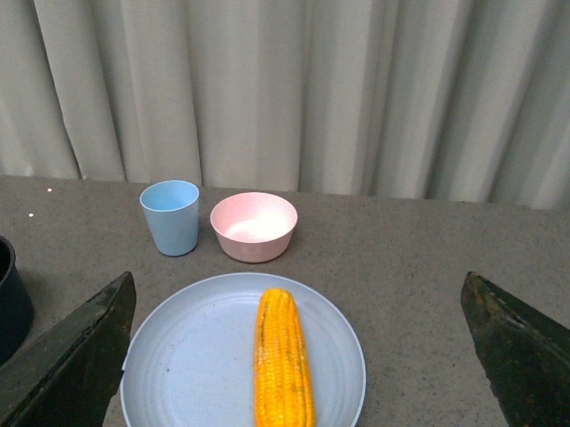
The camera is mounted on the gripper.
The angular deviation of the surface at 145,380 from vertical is 51°.
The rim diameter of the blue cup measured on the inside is 3 inches.
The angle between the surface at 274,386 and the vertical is 77°.
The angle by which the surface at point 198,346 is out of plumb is 87°.
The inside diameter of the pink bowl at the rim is 5 inches.
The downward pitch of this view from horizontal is 33°.
